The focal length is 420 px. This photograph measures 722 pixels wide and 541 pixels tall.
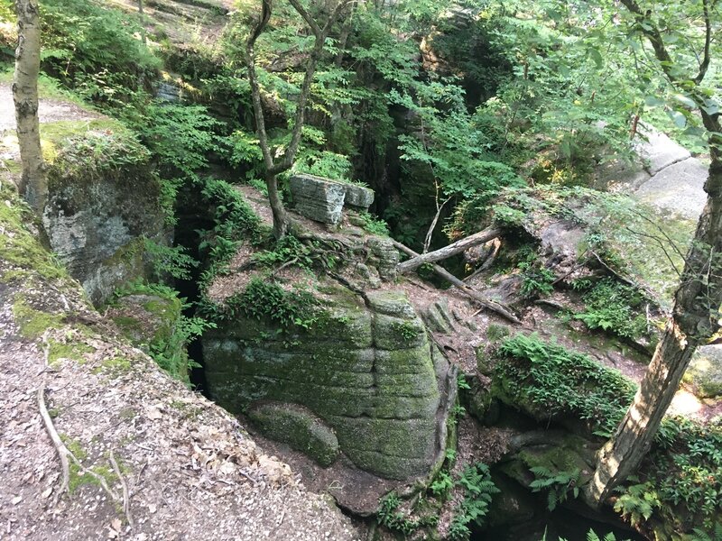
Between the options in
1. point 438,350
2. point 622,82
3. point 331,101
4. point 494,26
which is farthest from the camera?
point 494,26

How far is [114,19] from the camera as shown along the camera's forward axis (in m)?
8.38

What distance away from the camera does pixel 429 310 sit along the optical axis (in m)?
9.97

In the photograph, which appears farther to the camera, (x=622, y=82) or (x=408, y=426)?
(x=408, y=426)

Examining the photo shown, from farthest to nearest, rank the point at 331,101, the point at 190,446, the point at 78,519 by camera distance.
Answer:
the point at 331,101, the point at 190,446, the point at 78,519

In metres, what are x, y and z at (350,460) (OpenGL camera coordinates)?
(-0.19, -3.49, -7.70)

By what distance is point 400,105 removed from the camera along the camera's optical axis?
48.3ft

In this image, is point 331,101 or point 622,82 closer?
point 622,82

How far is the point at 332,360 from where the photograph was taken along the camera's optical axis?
7527 mm

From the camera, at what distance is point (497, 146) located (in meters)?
13.9

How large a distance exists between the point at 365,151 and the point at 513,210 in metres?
5.63

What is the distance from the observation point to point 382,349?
761 cm

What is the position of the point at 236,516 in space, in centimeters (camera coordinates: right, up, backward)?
(-76, -150, -255)

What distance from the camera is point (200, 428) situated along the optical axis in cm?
300

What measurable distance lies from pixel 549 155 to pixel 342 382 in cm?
1078

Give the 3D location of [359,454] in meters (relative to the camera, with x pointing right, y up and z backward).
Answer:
(-0.02, -3.38, -7.68)

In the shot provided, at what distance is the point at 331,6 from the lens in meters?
11.2

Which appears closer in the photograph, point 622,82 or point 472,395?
point 622,82

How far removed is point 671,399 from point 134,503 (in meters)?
6.96

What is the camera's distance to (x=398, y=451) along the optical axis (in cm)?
766

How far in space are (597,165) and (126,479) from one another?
14.9m

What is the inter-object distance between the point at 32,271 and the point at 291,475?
2.85 metres

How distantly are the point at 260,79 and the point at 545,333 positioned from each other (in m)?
8.82
